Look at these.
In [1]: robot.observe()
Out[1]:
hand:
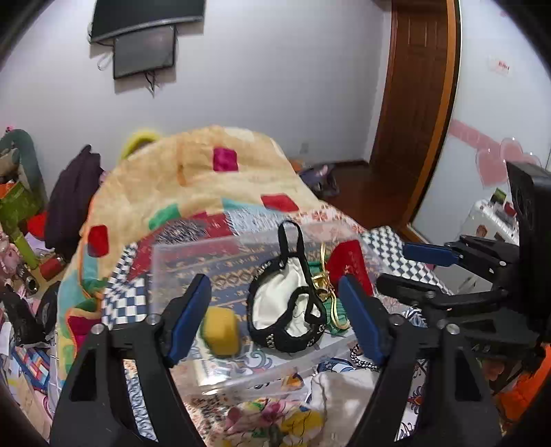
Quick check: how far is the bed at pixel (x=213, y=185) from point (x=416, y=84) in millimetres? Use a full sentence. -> The 3D distance between the bed at pixel (x=213, y=185) and point (x=416, y=84) comes to 1963 mm.
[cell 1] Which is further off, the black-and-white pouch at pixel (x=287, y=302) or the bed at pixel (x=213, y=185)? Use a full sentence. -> When the black-and-white pouch at pixel (x=287, y=302) and the bed at pixel (x=213, y=185) are compared by camera distance, the farther is the bed.
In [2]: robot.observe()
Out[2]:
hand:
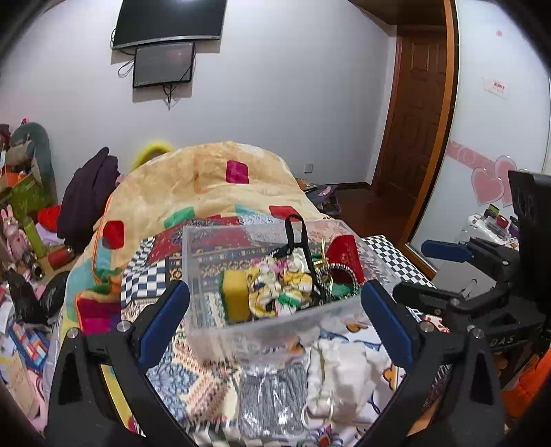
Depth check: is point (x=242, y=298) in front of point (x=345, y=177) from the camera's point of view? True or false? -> true
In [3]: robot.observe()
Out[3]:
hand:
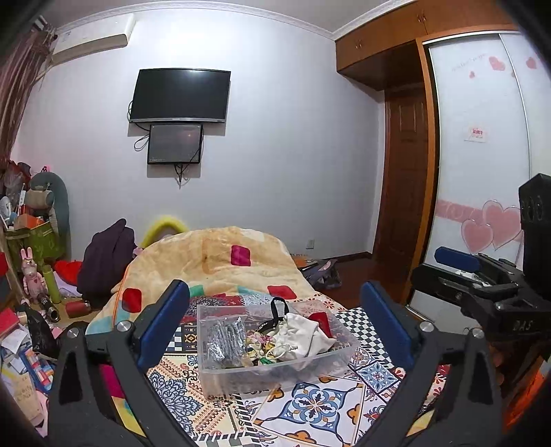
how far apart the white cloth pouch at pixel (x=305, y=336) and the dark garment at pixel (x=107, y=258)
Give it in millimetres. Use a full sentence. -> The Euclidean distance from the white cloth pouch at pixel (x=305, y=336) to the dark garment at pixel (x=107, y=258) measures 799 mm.
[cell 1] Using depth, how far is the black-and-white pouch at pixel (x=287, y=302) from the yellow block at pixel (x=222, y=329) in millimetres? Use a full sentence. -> distance from the black-and-white pouch at pixel (x=287, y=302) to the yellow block at pixel (x=222, y=329) is roughly 86 mm
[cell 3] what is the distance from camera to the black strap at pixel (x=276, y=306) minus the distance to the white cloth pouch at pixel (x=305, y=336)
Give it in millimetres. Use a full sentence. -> Seen from the camera, the black strap at pixel (x=276, y=306) lies further off than the white cloth pouch at pixel (x=305, y=336) by about 89 mm.
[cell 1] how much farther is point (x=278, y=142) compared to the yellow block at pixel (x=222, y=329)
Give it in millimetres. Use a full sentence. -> From the viewpoint, point (x=278, y=142) is farther than the yellow block at pixel (x=222, y=329) by approximately 1483 mm.
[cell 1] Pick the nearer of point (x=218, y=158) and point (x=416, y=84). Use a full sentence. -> Between point (x=218, y=158) and point (x=416, y=84), the one closer to the camera is point (x=218, y=158).
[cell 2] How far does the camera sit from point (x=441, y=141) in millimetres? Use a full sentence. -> Point (x=441, y=141) is at a depth of 879 mm.
